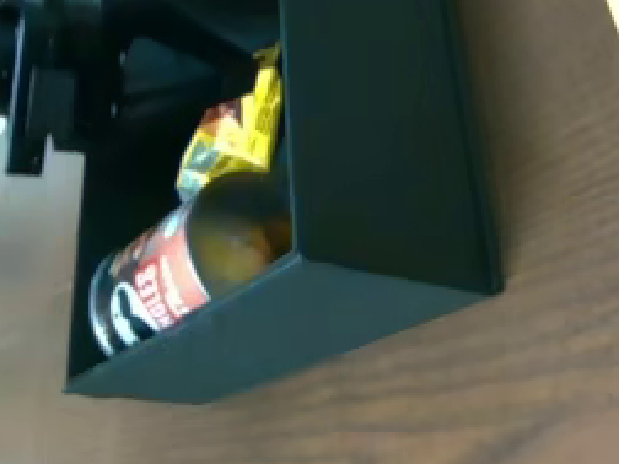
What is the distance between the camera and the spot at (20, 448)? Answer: 66.5 centimetres.
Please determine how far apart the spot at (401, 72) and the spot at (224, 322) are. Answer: 10.6 centimetres.
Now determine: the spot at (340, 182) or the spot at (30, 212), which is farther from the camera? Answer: The spot at (30, 212).
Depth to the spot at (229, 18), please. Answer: 39.9 centimetres.
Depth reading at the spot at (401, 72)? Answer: 27.5 centimetres.
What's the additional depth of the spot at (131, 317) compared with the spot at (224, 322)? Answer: 7.0 centimetres.
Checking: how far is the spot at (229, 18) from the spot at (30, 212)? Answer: 48.7 centimetres.
